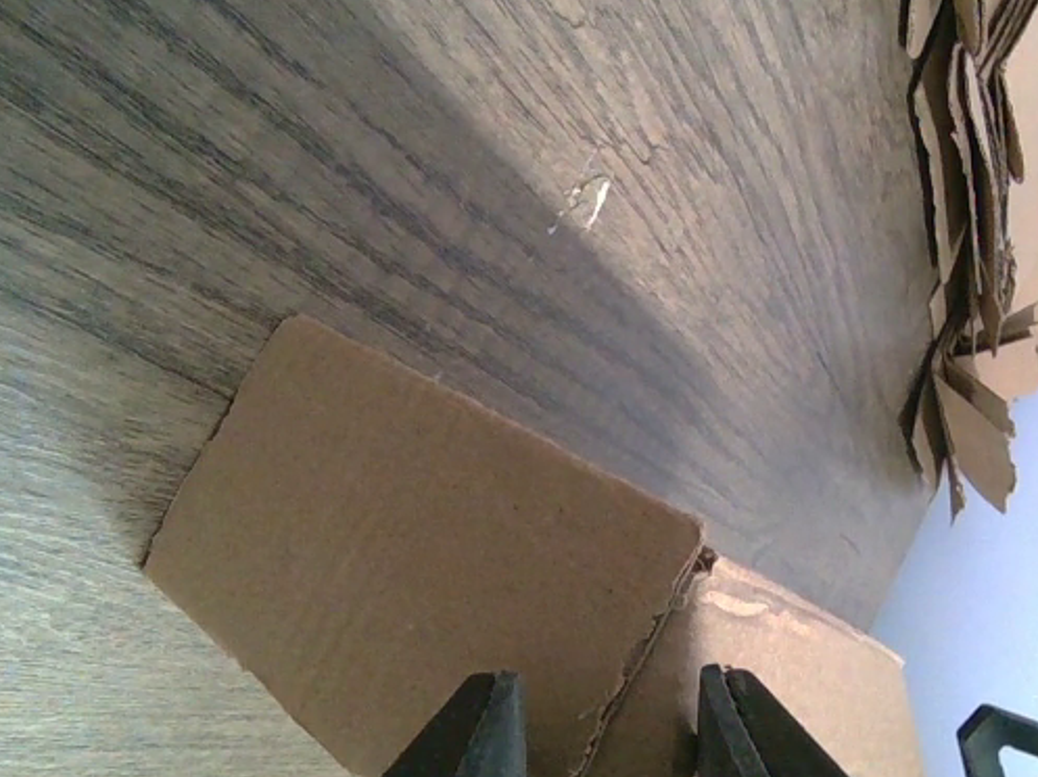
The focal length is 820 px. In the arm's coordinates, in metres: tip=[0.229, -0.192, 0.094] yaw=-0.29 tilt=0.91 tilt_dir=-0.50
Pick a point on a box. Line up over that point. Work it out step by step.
Box: at (372, 537)
Where the gripper would land: (585, 699)
Error right in the picture ≈ 0.000 m
Error up in the picture ≈ 0.003 m
Picture right, in the arm's axes = (cos(yaw), sin(yaw)) = (cos(-0.29), sin(-0.29)) = (0.958, -0.286)
Picture up, in the arm's axes = (-sin(yaw), cos(yaw)) = (0.286, 0.958)
Move = error right × picture right + error up × picture up = 0.000 × (0.958, -0.286) + 0.003 × (0.286, 0.958) = (0.001, 0.003) m
New position = tip + move = (0.229, -0.192) + (0.001, 0.003) = (0.230, -0.189) m
Length of the move = √(0.001² + 0.003²) = 0.003 m
Lined up already (within 0.02 m)? 0.003 < 0.02, so yes
